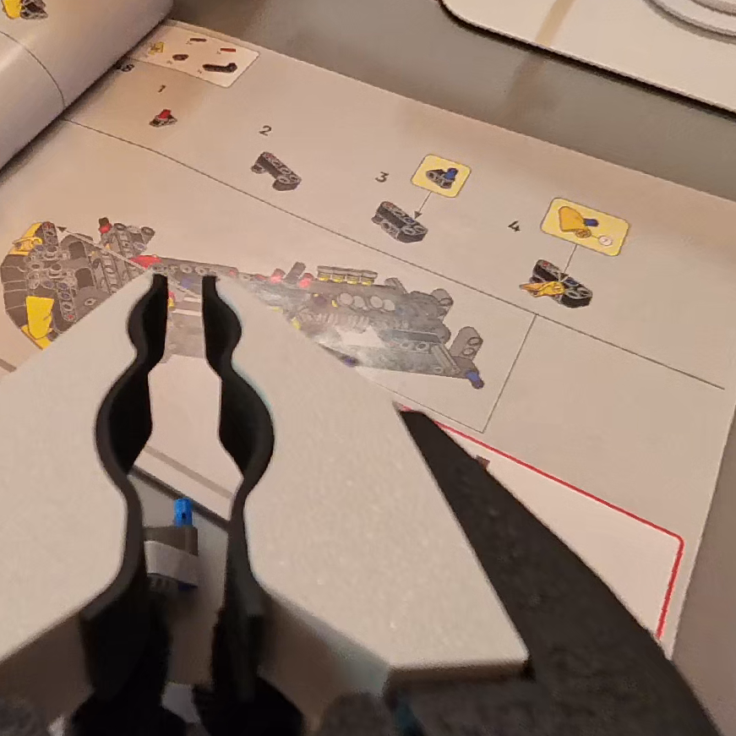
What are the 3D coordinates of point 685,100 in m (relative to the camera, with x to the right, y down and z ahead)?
(0.120, -0.110, 0.317)

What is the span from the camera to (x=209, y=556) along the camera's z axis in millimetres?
186

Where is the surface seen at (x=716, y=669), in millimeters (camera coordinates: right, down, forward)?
(80, 74, 198)

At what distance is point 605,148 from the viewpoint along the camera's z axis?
11.63 inches

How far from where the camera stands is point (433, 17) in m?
0.329

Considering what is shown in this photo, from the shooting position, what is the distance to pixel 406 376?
22.4 centimetres

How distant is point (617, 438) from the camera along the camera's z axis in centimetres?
22.5

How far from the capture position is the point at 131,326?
0.107 m

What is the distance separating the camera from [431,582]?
7.6cm

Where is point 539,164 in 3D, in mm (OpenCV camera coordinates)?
(59, -78, 282)

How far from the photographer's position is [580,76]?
317mm

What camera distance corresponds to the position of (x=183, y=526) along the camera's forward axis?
180mm
